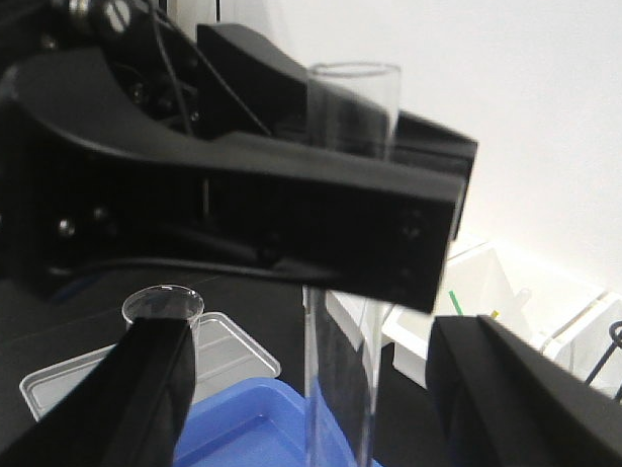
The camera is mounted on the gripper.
[INFO] the blue tray at <251, 437> range from camera: 0.491 meters.
[INFO] the tube at <341, 387> camera distance: 0.123 meters.
[INFO] pixel <438, 28> depth from viewpoint: 0.715 meters.
[INFO] foreground pick, pixel <242, 346> vs pixel <414, 441>: Pixel <414, 441>.
